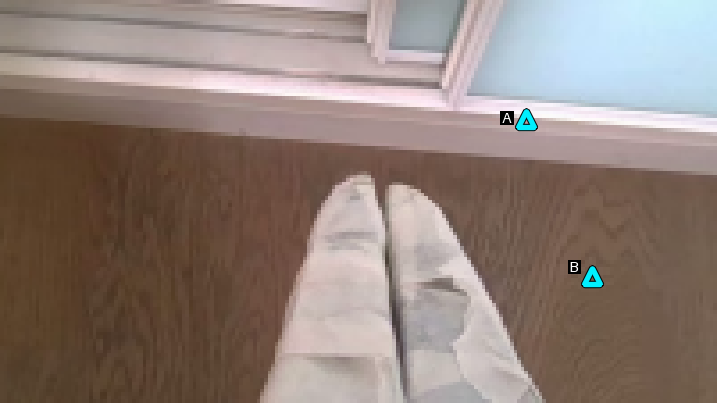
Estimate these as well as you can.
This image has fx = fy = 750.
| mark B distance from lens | 69.9 centimeters. |
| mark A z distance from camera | 67.4 centimeters. |
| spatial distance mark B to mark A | 15.8 centimeters. |
